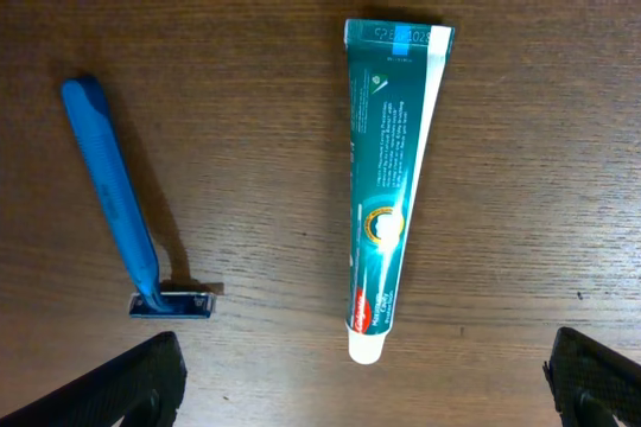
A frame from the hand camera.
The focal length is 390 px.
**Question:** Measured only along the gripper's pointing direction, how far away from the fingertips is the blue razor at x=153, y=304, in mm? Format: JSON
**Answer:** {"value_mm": 69}

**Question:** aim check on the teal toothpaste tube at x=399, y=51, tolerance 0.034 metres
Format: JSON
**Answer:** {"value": false}

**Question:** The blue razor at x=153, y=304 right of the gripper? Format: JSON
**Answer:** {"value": false}

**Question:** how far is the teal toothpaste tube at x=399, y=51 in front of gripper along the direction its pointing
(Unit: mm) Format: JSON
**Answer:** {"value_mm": 61}

